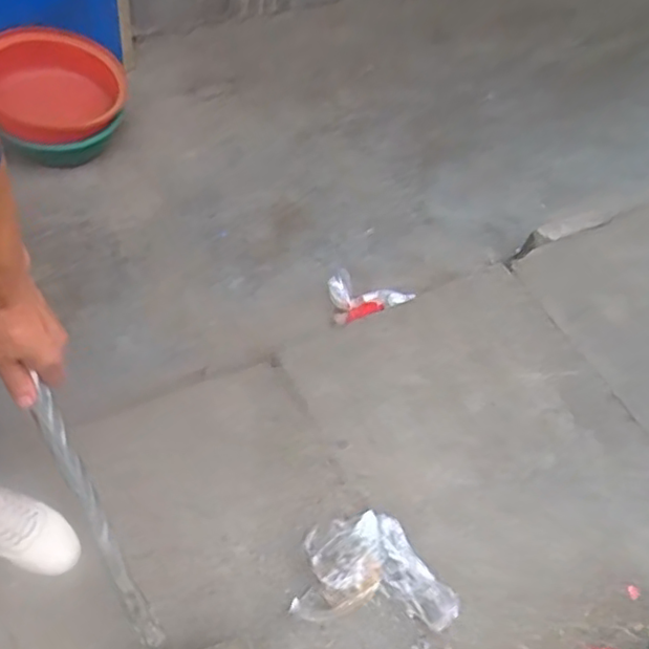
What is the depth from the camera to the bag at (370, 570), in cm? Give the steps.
Edges: (290, 604), (461, 604)
Actual size parallel to the image plane ~ 24.3 cm
Size in the image = 461 - 290 = 171 px
Focal length ~ 650 px
Depth = focal length * actual size / size in the image = 650 * 24.3 / 171 = 92.4 cm
